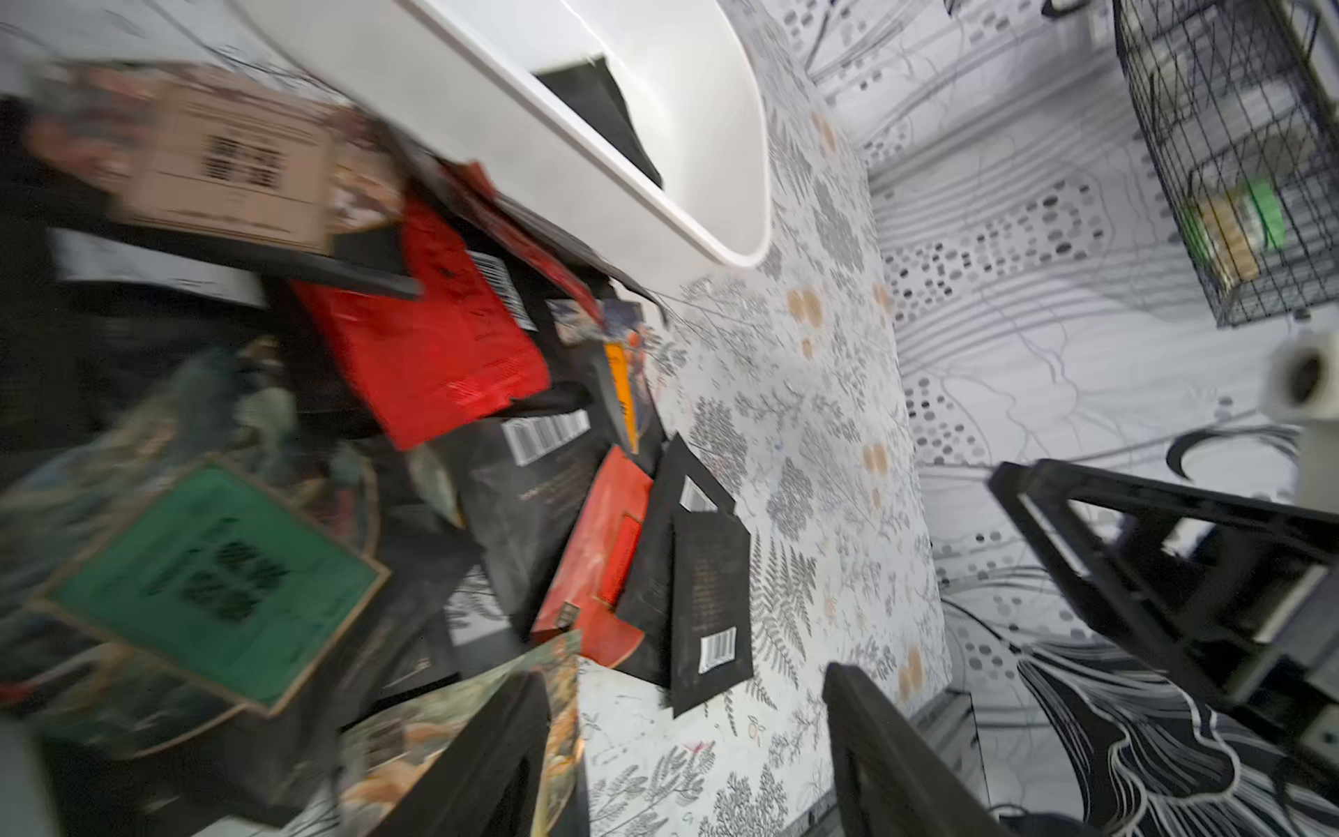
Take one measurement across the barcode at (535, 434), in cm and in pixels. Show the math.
Actual size ~ 3.5 cm
Endpoints: (508, 445), (586, 415)
Size in the image = sqrt((586 - 508)**2 + (445 - 415)**2) = 84 px
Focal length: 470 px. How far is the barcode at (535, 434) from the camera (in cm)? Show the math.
Depth = focal length * actual size / size in the image = 470 * 3.5 / 84 = 19.6 cm
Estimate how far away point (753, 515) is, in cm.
31.6
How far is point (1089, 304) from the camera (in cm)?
60.2
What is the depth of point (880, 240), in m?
0.779
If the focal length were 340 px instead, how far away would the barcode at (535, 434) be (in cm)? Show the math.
Depth = focal length * actual size / size in the image = 340 * 3.5 / 84 = 14.2 cm
